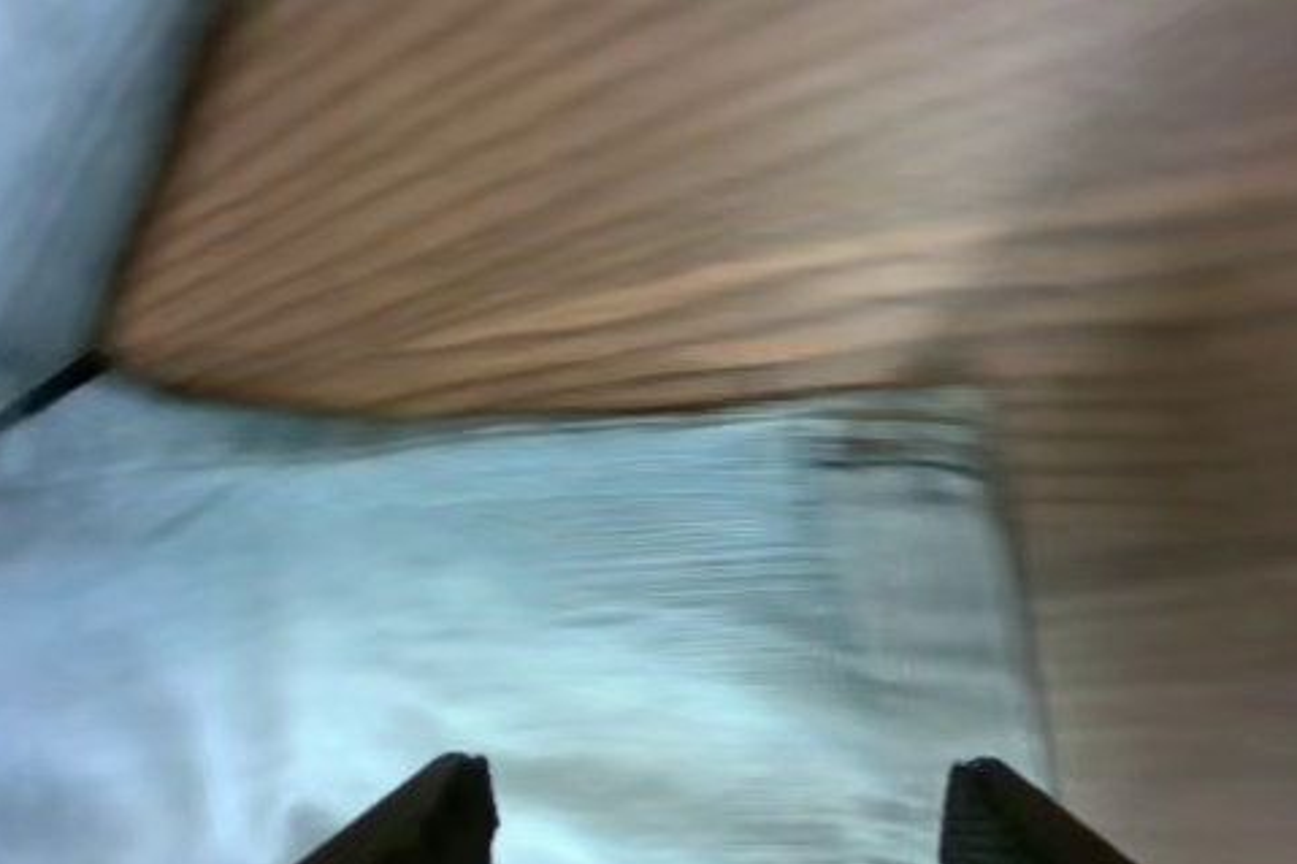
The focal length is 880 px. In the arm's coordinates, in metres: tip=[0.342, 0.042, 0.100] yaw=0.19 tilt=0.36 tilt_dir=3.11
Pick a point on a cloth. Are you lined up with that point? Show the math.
Cloth: pixel (215, 605)
Spot straight below the gripper: (890, 481)
Offset right in the picture ≈ -0.217 m
Offset up in the picture ≈ -0.072 m
Picture right, in the arm's axes = (cos(yaw), sin(yaw)) = (cos(0.19), sin(0.19)) = (0.982, 0.189)
Picture up, in the arm's axes = (-sin(yaw), cos(yaw)) = (-0.189, 0.982)
Move = offset right × picture right + offset up × picture up = -0.217 × (0.982, 0.189) + (-0.072) × (-0.189, 0.982) = (-0.199, -0.112) m
Goal = tip + move = (0.342, 0.042) + (-0.199, -0.112) = (0.143, -0.070) m
Length of the move = √((-0.199)² + (-0.112)²) = 0.228 m
Lined up (within 0.02 m)? 0.228 ≥ 0.02, so no
